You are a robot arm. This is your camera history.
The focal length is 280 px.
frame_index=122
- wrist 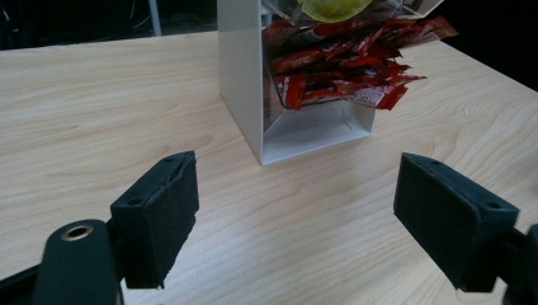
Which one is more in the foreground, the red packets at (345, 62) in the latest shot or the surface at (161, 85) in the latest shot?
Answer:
The red packets at (345, 62) in the latest shot
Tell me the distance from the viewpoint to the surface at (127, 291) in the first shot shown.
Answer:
Approx. 176 millimeters
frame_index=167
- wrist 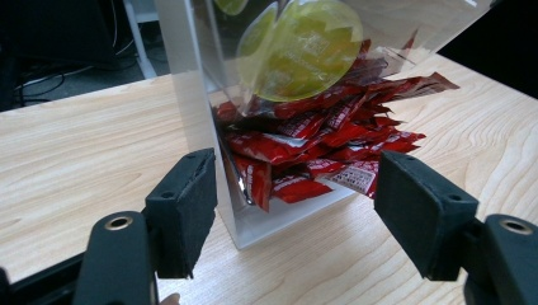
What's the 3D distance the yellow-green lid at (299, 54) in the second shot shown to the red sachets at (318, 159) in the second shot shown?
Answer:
Approx. 72 millimeters
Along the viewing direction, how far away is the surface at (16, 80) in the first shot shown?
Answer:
Approx. 304 millimeters
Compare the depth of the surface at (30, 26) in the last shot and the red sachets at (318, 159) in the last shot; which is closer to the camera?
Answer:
The red sachets at (318, 159) in the last shot
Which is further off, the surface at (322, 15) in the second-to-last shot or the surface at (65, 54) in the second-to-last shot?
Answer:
The surface at (65, 54) in the second-to-last shot
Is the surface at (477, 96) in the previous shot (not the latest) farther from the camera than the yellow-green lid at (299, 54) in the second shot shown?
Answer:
Yes
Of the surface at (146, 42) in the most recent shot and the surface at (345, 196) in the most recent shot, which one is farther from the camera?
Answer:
The surface at (146, 42) in the most recent shot
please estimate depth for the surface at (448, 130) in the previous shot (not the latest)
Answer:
Approx. 337 millimeters
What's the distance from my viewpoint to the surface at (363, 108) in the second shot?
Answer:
Approx. 175 millimeters
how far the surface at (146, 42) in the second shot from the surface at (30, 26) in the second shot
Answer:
Approx. 578 millimeters
